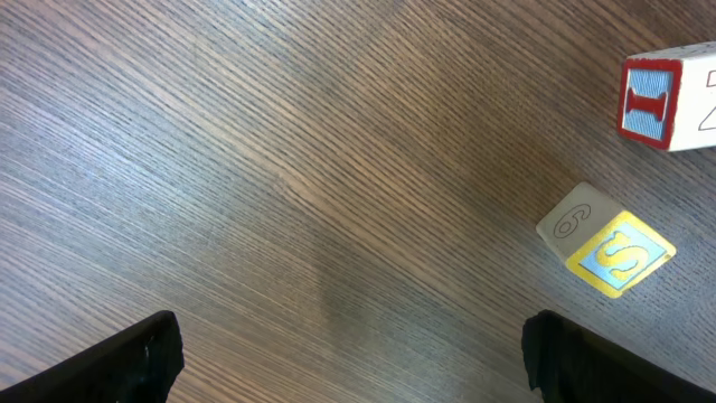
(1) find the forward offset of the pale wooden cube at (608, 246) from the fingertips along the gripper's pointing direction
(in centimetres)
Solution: 4.3 centimetres.
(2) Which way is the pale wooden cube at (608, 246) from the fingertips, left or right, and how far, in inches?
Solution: 3.7 inches right.
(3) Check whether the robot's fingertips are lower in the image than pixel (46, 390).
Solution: No.
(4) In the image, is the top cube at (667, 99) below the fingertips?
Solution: No.
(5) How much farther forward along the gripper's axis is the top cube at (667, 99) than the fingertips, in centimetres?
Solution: 5.0 centimetres.
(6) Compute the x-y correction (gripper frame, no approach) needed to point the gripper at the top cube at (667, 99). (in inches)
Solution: 4.0 inches right; 2.0 inches up.
